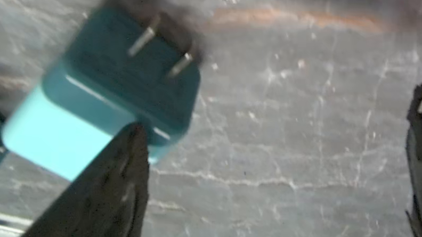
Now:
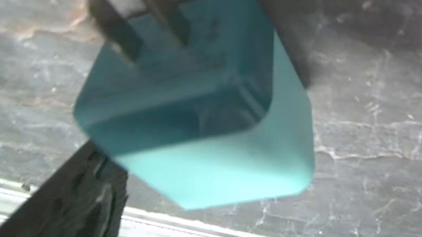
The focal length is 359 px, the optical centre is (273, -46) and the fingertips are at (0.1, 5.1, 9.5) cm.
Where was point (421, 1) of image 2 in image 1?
[338, 61]
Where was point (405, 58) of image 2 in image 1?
[334, 102]
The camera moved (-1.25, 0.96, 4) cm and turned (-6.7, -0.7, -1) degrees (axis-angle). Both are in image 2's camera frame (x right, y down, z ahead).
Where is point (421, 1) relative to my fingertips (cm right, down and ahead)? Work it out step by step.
In image 1: (338, 61)
Lens distortion: small
With the camera's turn undone = (338, 61) rotated by (6.7, 0.7, 1) degrees = (339, 18)
Disparity in x = 339 - 421 = -82 px
Pixels from centre = 339 - 273 = 66 px
Depth = (focal length * move right - pixels from centre * move ahead) / disparity = (359 * (-1.25) - 66 * 4) / (-82) = (-448.75 - 264) / (-82) = -712.75 / (-82) = 8.7 cm
Right of the camera = (x - centre x) * depth / focal length = (421 - 273) * 8.7 / 359 = 3.6 cm
Down from the camera = (y - centre y) * depth / focal length = (1 - (-46)) * 8.7 / 359 = 1.1 cm
Offset = (right, down, depth) - fingertips = (3.6, 1.1, 8.7) - (0.1, 5.1, 9.5) = (3.5, -4.0, -0.8) cm
Between the fingers? no
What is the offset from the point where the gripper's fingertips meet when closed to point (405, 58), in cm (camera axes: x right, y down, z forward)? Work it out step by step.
In image 1: (334, 102)
Lens distortion: small
With the camera's turn undone = (334, 102) rotated by (6.7, 0.7, 1) degrees = (334, 56)
Disparity in x = 334 - 405 = -71 px
Pixels from centre = 334 - 273 = 61 px
Depth = (focal length * move right - pixels from centre * move ahead) / disparity = (359 * (-1.25) - 61 * 4) / (-71) = (-448.75 - 244) / (-71) = -692.75 / (-71) = 9.8 cm
Right of the camera ≈ 3.6 cm
Down from the camera ≈ 2.6 cm
Offset = (right, down, depth) - fingertips = (3.6, 2.6, 9.8) - (0.1, 5.1, 9.5) = (3.5, -2.5, 0.3) cm
Between the fingers? no
